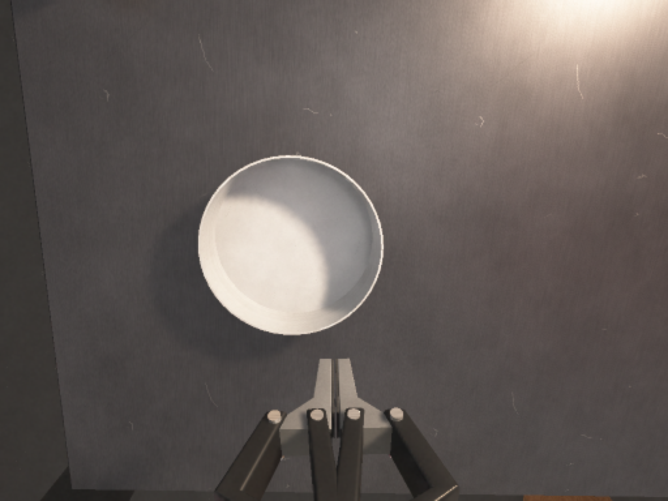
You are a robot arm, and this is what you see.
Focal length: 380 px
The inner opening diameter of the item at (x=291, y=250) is 10.4 cm.
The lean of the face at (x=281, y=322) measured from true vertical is 2°.
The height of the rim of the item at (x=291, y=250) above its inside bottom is 2.8 cm.
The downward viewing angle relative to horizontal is 76°.
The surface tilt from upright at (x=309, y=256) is 90°.
